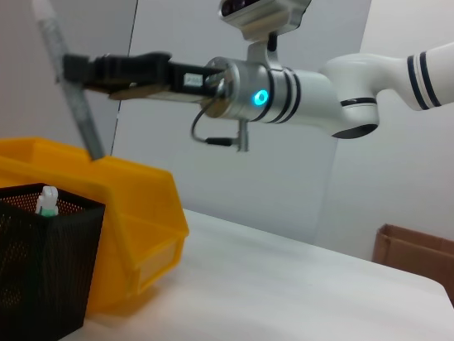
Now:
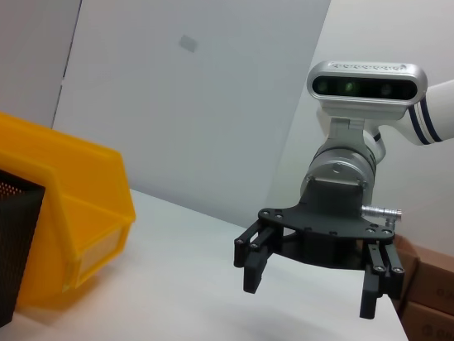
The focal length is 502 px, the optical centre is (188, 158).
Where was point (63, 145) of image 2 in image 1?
[119, 169]
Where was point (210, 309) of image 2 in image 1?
[264, 315]
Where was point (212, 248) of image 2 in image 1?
[266, 261]
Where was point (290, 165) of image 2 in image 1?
[350, 181]
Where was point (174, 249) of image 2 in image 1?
[229, 263]
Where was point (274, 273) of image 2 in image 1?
[329, 282]
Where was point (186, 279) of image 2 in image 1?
[241, 289]
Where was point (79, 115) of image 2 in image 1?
[135, 143]
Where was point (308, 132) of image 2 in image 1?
[367, 147]
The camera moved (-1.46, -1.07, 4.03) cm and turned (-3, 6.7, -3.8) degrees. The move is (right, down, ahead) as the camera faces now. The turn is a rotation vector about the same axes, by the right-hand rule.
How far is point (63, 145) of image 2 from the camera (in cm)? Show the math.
In image 1: (119, 169)
Lens distortion: small
Corrected for the turn = (119, 169) rotated by (3, -6.7, 3.8) degrees = (58, 136)
Disparity in y = 136 − 145 = -9 px, too small to triangulate
Estimated depth ≈ 51.3 cm
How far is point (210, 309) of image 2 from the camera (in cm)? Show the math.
In image 1: (264, 315)
Lens distortion: small
Corrected for the turn = (264, 315) rotated by (3, -6.7, 3.8) degrees = (195, 288)
Disparity in y = 288 − 309 = -21 px
Pixels from centre = 288 − 158 = 130 px
Depth = (focal length × move down − pixels from centre × move ahead) / disparity = (502 × (-1.07) − 130 × 4.03) / (-21) = (-537.14 − 523.9) / (-21) = -1061.04 / (-21) = 50.5 cm
